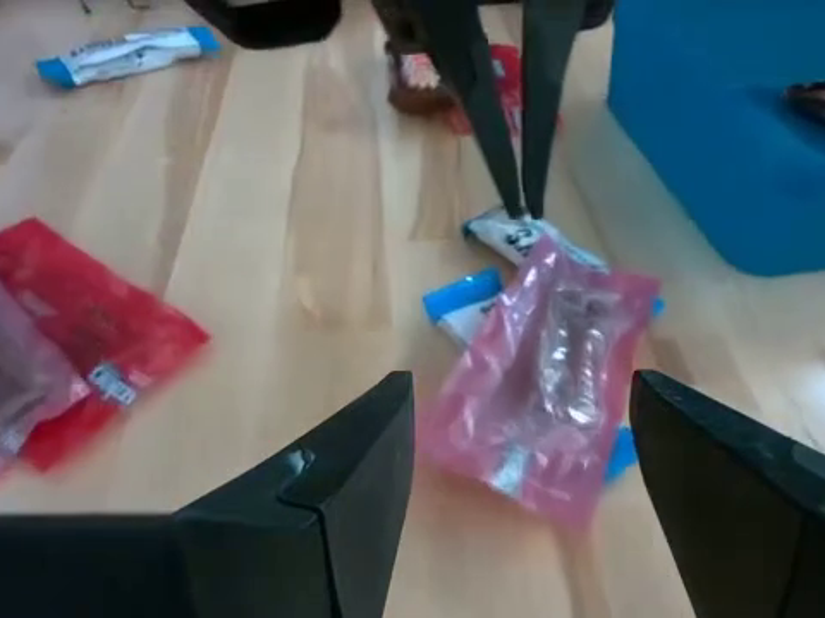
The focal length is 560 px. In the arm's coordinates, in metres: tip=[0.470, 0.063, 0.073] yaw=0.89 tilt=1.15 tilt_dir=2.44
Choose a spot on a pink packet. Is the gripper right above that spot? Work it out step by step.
Pink packet: pixel (519, 423)
Going straight down, the gripper lands at: (509, 553)
Gap right in the picture: about 0.003 m
Gap up in the picture: about 0.033 m
Picture right, in the arm's axes = (cos(yaw), sin(yaw)) = (cos(0.89), sin(0.89)) = (0.629, 0.777)
Picture up, in the arm's axes = (-sin(yaw), cos(yaw)) = (-0.777, 0.629)
Move = gap right * picture right + gap up * picture up = 0.003 * (0.629, 0.777) + 0.033 * (-0.777, 0.629) = (-0.024, 0.023) m
Target = tip + move = (0.470, 0.063) + (-0.024, 0.023) = (0.446, 0.086) m
Length of the move = sqrt((-0.024)^2 + 0.023^2) = 0.033 m
Lined up (within 0.02 m)? 0.033 >= 0.02, so no
